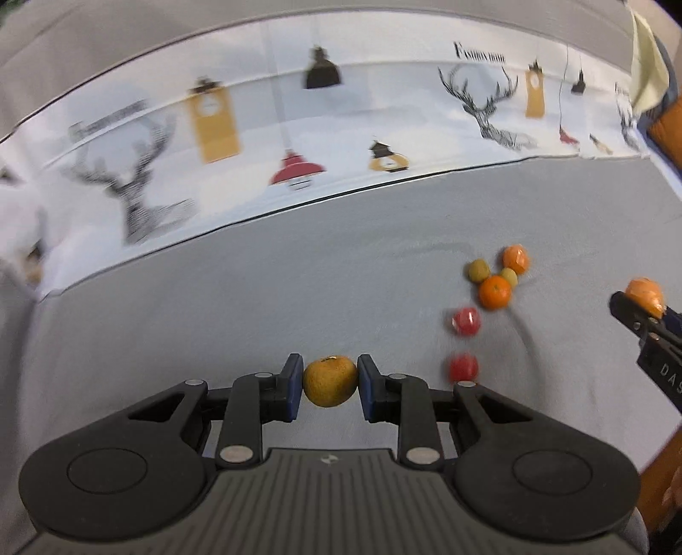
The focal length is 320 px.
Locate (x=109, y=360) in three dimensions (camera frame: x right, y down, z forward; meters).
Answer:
(-0.257, 0.085, 0.296)

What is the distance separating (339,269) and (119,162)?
36.8 cm

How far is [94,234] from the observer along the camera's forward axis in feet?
1.29

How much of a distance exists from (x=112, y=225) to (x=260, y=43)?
345 millimetres

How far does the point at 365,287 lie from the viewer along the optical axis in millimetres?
342

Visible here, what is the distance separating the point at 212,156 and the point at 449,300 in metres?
0.38

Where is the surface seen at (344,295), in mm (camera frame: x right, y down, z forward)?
(14, 9, 337)

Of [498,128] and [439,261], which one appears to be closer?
[439,261]

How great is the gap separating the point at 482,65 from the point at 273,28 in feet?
1.19

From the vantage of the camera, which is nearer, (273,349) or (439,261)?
(273,349)

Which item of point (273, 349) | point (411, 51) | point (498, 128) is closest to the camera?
point (273, 349)

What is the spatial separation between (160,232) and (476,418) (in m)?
0.44

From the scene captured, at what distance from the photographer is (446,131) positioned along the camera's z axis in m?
0.47

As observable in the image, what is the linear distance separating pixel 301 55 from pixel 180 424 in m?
0.46

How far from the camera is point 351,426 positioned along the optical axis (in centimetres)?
26.6

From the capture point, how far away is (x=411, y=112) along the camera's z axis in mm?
457

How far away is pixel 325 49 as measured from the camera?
1.181ft

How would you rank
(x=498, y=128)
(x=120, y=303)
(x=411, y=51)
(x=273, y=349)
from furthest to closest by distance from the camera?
(x=498, y=128) > (x=411, y=51) > (x=120, y=303) > (x=273, y=349)

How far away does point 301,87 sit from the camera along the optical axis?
0.39 m

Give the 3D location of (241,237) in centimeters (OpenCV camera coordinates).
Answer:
(-11.3, -6.2, 38.4)

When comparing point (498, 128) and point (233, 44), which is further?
point (498, 128)

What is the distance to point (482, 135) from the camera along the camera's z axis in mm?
479

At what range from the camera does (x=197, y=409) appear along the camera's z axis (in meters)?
0.08
